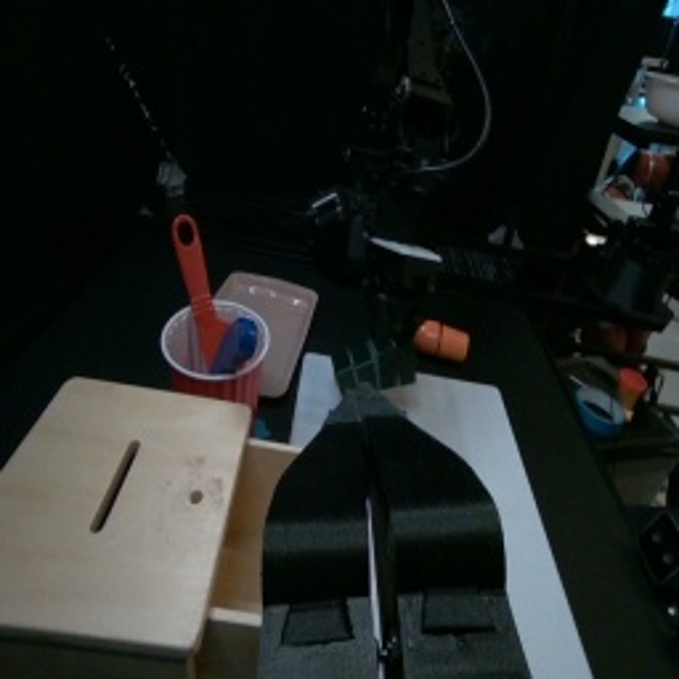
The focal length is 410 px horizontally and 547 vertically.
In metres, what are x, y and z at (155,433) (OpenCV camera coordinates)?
(-0.132, 0.046, 0.291)

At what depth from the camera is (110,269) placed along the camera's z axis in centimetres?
63.0

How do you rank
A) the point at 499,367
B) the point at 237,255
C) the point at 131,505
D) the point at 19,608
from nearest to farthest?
the point at 19,608 → the point at 131,505 → the point at 499,367 → the point at 237,255

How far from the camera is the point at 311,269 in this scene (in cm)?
70.5

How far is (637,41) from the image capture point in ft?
2.437

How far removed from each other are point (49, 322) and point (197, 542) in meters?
0.426

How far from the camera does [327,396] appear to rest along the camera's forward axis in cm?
49.8

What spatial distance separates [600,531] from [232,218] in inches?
27.41

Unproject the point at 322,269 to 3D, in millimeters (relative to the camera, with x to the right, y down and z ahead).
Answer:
(-30, -100, 702)

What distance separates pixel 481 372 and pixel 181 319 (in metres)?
0.396

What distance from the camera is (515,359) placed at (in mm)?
603

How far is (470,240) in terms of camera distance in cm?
83.9

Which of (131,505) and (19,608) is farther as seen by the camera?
(131,505)

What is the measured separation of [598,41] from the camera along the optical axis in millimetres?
719

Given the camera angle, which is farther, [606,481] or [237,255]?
[237,255]

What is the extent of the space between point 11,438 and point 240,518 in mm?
254

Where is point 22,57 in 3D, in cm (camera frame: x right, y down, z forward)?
(-37.5, -25.7, 48.0)

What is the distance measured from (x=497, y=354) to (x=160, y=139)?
0.688 metres

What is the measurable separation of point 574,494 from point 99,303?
62.9 cm

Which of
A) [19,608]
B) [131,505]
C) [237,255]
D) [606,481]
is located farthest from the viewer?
[237,255]

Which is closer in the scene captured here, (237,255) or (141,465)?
(141,465)

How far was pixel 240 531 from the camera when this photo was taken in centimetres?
35.3

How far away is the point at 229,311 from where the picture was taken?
0.409 metres
